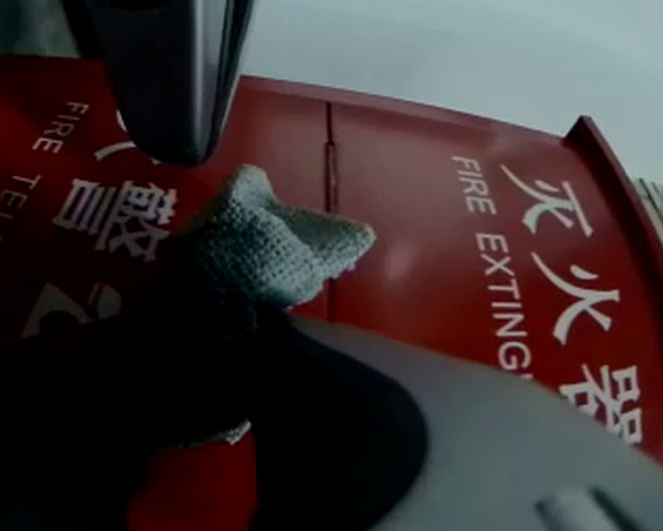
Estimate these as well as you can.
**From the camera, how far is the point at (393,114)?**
Maybe 0.195 metres.

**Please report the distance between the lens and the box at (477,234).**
0.169 metres from the camera.

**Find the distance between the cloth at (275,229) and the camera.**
The camera is 0.101 metres from the cloth at (275,229).

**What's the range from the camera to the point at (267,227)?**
0.100 metres or so.

